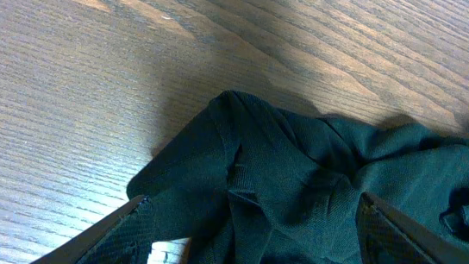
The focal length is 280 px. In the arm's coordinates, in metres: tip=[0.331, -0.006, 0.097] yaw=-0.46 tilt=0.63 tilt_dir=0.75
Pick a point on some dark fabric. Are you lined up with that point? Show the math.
Dark fabric: at (256, 181)
Where the gripper would land if it went straight down: (213, 179)
Error right in the picture ≈ 0.027 m
Error up in the picture ≈ -0.001 m
Picture right, in the arm's axes = (cos(yaw), sin(yaw)) = (cos(-0.46), sin(-0.46)) = (0.896, -0.444)
Picture up, in the arm's axes = (-sin(yaw), cos(yaw)) = (0.444, 0.896)
Move = error right × picture right + error up × picture up = 0.027 × (0.896, -0.444) + (-0.001) × (0.444, 0.896) = (0.024, -0.013) m
New position = tip + move = (0.331, -0.006) + (0.024, -0.013) = (0.355, -0.019) m
Length of the move = √(0.024² + (-0.013)²) = 0.027 m
Lined up (within 0.02 m)? 0.027 ≥ 0.02, so no
